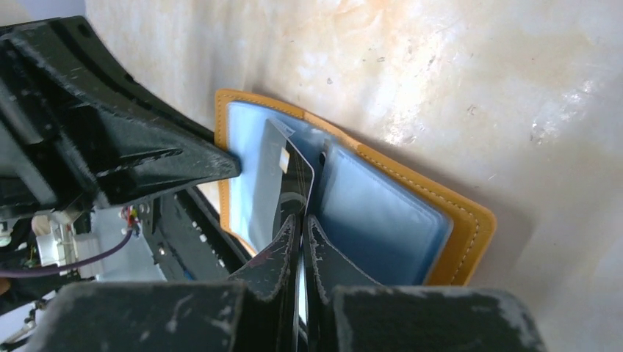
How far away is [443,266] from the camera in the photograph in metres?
0.107

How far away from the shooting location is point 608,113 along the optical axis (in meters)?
0.080

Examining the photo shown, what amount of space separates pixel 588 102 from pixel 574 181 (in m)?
0.021

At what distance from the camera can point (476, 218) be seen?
0.101 metres

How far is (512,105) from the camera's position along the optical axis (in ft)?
0.312

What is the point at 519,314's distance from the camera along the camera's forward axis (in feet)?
0.105

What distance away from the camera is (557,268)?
92 mm

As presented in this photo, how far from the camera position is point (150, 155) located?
7.24 inches

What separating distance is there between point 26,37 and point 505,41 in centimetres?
19.4

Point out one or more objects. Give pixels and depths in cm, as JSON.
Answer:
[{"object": "small gold chip", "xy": [283, 163], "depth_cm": 15.5}]

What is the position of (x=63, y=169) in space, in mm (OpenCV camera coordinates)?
(-137, -5, 173)

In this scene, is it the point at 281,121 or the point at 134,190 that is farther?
the point at 134,190

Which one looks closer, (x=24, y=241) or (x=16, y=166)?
(x=16, y=166)

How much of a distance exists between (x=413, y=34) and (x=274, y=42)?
3.29 inches

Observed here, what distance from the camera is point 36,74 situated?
14.9cm

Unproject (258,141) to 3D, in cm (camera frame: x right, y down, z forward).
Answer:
(-2.9, -2.0, 17.3)

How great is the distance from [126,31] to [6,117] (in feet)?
0.862

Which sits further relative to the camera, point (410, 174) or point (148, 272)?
point (148, 272)
